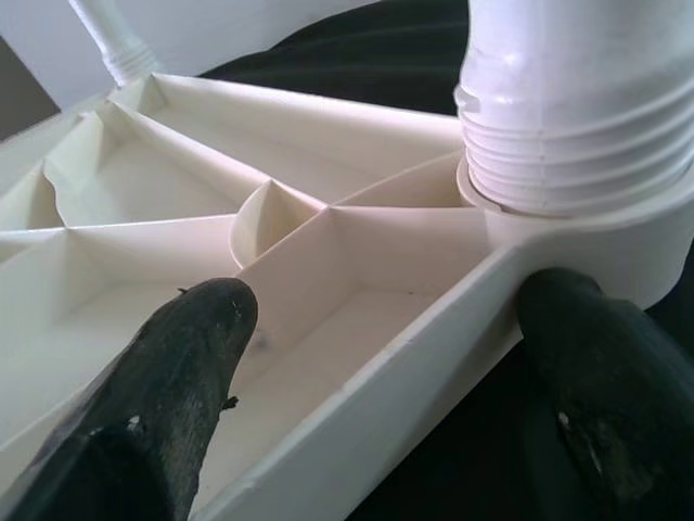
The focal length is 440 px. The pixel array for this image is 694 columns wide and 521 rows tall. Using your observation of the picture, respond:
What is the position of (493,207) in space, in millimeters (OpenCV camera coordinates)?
(31, -9, 93)

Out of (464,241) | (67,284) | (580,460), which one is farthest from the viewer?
(67,284)

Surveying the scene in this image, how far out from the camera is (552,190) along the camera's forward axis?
0.278 ft

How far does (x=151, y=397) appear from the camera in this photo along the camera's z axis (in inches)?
2.37

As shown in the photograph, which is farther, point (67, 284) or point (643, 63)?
point (67, 284)

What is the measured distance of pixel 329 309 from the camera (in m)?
0.13

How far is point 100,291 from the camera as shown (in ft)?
0.65

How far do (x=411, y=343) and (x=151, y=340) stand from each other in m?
0.04

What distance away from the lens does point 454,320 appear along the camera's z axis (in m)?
0.09

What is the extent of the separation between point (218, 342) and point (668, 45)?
0.09 meters

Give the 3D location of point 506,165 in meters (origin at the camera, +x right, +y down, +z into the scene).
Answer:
(0.032, -0.017, 0.087)

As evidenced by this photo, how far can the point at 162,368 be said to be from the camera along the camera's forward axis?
6.3 centimetres

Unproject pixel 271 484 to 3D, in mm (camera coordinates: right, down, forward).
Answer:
(-12, 37, 71)

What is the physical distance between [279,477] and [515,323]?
5.9cm

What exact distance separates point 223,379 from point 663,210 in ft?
0.28

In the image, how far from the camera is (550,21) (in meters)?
0.07

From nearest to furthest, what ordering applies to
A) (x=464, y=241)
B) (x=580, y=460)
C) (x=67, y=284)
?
(x=580, y=460), (x=464, y=241), (x=67, y=284)

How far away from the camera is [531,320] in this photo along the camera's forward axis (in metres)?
0.08

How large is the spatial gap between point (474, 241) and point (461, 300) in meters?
0.02

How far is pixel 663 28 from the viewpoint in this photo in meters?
0.07

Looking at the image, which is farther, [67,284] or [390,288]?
[67,284]
